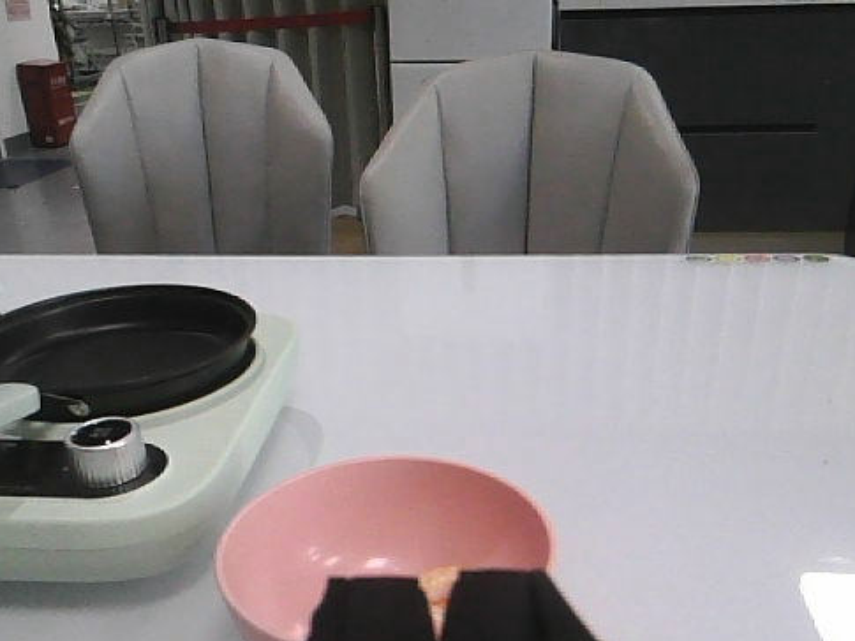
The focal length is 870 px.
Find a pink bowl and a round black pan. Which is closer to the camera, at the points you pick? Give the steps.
Pink bowl: pixel (365, 515), depth ~ 39.1 cm
Round black pan: pixel (138, 347), depth ~ 53.9 cm
Depths: 39.1 < 53.9
Answer: pink bowl
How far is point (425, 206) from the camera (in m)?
1.291
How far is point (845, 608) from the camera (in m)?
0.389
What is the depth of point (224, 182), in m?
1.762
